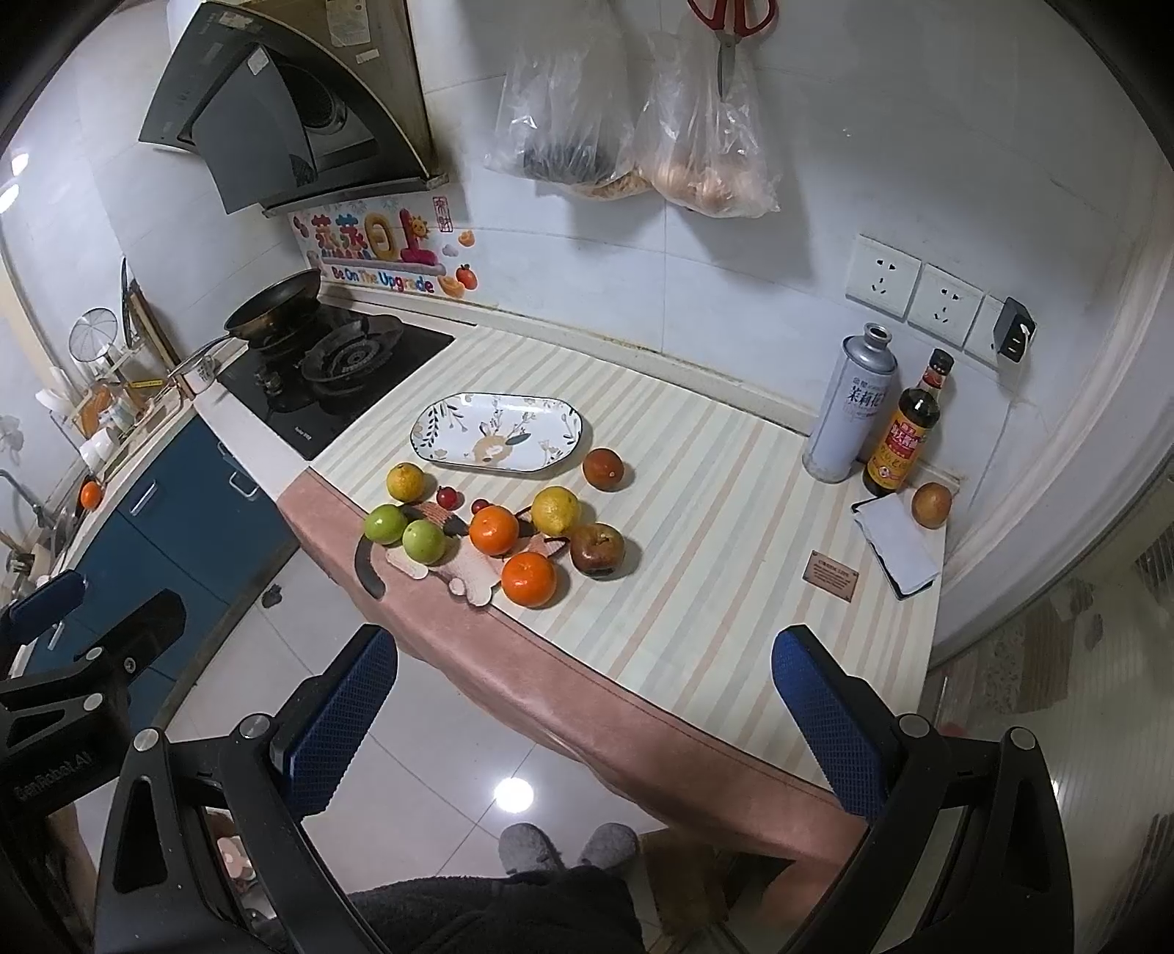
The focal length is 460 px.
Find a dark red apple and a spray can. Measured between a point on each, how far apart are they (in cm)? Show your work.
Dark red apple: pixel (596, 544), depth ≈ 51.9 cm
Spray can: pixel (858, 389), depth ≈ 48.0 cm
Difference across the image ≈ 37.8 cm
Depth difference = 51.9 − 48.0 = 3.9 cm
Total distance = √(difference across the image² + depth difference²) = √(37.8² + 3.9²) = 38.0 cm
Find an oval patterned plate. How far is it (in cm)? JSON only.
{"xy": [491, 432], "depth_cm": 71.2}
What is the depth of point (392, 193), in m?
0.650
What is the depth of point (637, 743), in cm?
42.9
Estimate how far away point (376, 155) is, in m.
0.572
